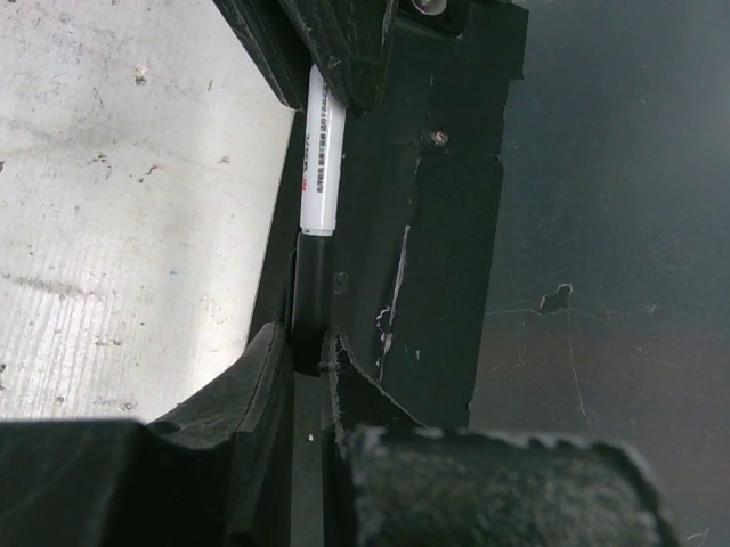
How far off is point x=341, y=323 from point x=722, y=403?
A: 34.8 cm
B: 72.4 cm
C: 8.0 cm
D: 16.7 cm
A: 34.8 cm
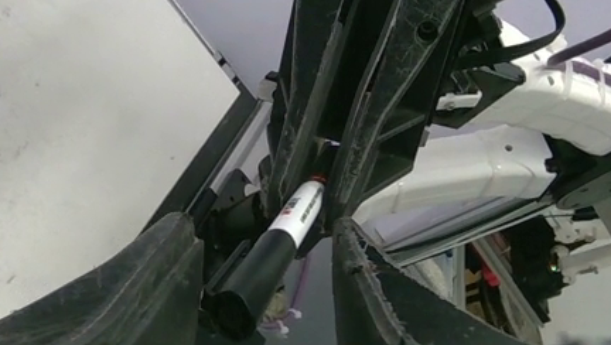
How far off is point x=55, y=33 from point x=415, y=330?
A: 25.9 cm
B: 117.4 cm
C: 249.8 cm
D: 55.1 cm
D: 55.1 cm
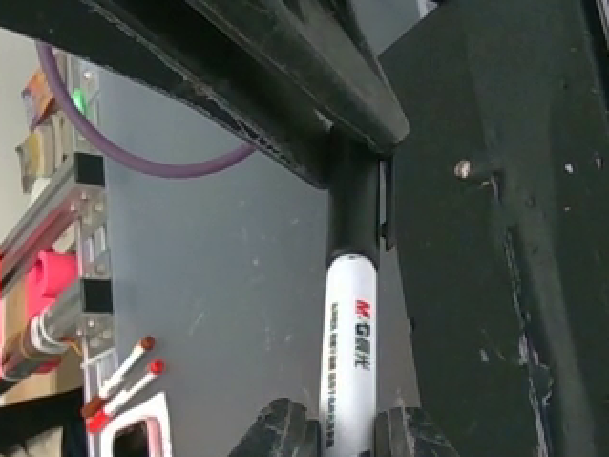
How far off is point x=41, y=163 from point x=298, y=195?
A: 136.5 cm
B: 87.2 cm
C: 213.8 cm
C: 213.8 cm
